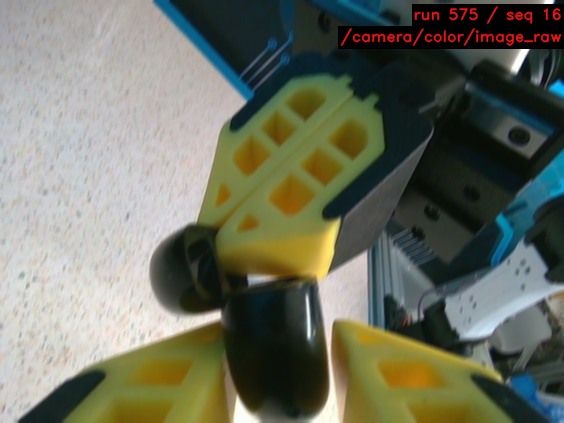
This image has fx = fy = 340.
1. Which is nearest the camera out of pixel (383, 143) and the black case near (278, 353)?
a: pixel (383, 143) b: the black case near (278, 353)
b
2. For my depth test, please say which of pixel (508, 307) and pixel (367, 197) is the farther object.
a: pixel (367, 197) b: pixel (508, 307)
b
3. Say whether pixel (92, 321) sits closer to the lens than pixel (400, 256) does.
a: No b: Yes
b
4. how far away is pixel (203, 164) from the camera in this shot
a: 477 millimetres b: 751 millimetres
a
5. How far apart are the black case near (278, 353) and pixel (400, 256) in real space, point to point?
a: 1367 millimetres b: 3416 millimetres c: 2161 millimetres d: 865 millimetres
d
